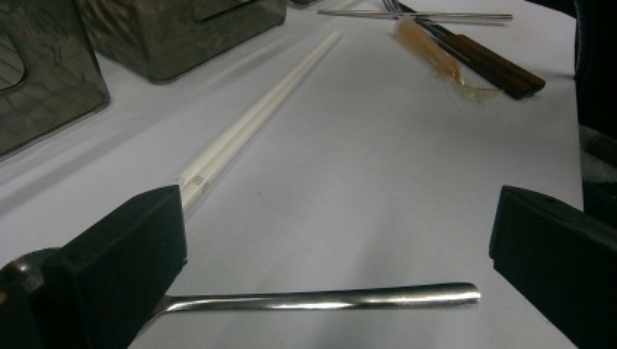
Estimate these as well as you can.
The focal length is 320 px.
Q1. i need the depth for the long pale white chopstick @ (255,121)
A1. ~0.203 meters.

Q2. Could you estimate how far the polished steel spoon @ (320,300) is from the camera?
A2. ~0.136 meters.

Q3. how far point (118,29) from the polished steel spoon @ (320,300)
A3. ~0.198 meters.

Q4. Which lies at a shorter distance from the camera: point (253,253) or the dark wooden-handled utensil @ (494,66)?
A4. Point (253,253).

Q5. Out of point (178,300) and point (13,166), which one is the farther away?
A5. Point (13,166).

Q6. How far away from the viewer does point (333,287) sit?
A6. ~0.141 meters.

